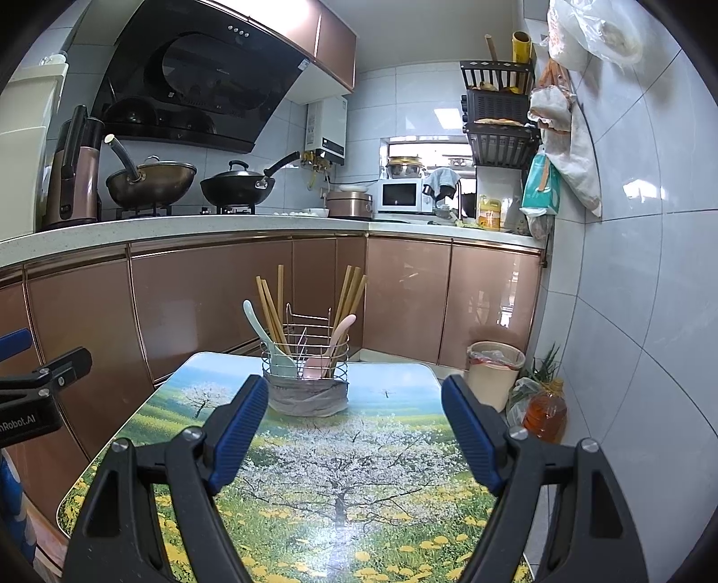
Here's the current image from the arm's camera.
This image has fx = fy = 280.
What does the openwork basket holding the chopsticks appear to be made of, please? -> Metal wire
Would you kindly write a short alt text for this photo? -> A gripper's two dark jaws reach over a table with a blossoming tree design in a tiled kitchen with glossy brown cabinets.
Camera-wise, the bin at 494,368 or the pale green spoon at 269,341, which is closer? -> pale green spoon
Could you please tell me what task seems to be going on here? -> Handling utensils at a kitchen table
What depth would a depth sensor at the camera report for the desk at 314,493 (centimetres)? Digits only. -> 28.3
